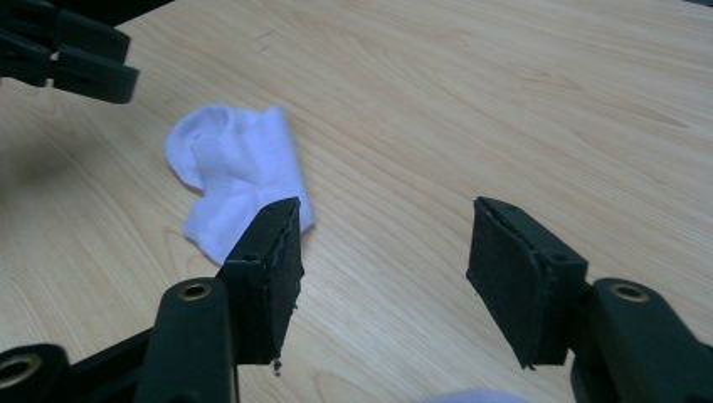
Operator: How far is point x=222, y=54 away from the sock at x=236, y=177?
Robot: Somewhere around 17.7 cm.
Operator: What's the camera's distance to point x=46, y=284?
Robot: That's 20.3 cm.
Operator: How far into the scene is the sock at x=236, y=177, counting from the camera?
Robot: I'd say 22.3 cm.
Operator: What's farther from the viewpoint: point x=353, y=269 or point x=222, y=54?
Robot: Point x=222, y=54 sits farther back.
